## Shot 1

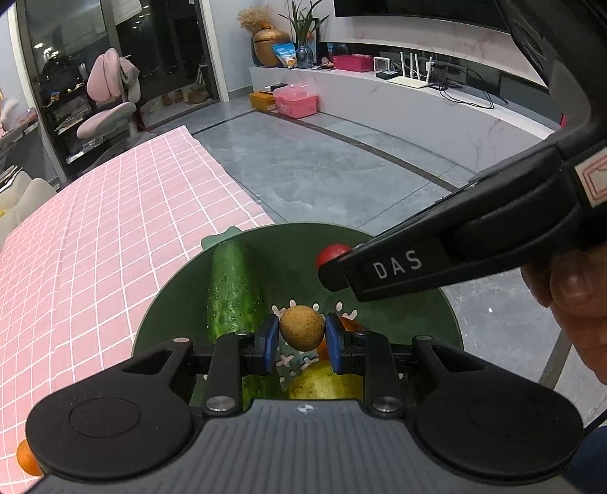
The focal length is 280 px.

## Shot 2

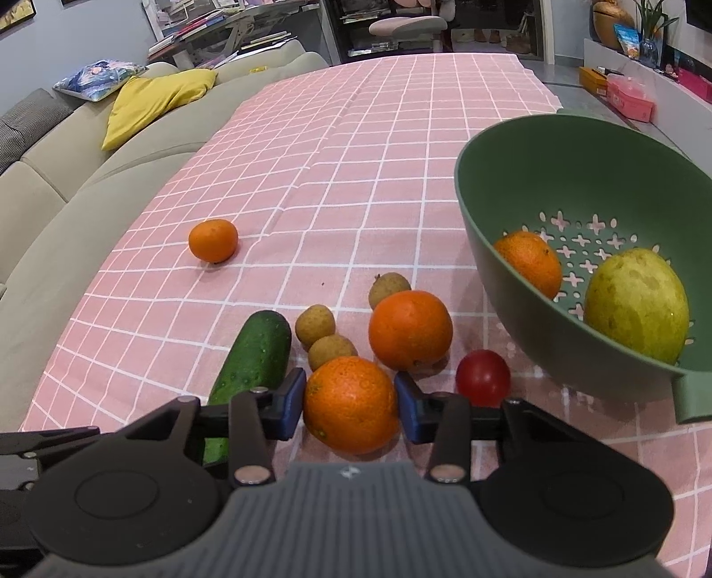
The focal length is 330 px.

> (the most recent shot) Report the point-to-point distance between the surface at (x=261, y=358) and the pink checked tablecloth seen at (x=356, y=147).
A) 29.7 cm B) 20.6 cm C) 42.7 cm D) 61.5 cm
A
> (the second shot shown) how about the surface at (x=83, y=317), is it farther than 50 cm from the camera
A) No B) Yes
A
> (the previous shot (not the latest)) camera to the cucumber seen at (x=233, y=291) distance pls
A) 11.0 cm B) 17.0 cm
B
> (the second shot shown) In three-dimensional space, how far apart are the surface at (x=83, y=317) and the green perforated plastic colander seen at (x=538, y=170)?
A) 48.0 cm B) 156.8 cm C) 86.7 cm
A
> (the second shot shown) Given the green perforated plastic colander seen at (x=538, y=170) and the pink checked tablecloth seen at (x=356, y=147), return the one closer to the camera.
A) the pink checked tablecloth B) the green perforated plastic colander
B
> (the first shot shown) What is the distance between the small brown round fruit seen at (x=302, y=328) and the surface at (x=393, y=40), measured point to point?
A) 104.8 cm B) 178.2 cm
B
